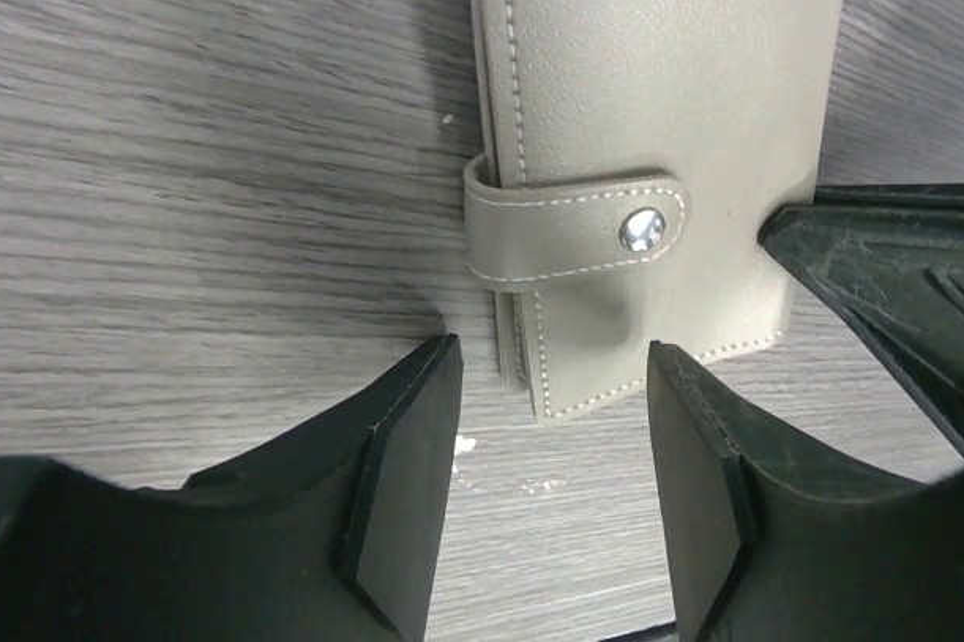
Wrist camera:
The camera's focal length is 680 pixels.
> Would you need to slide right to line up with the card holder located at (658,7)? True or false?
true
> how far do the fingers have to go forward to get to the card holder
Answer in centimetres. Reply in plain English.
2.3 cm or so.
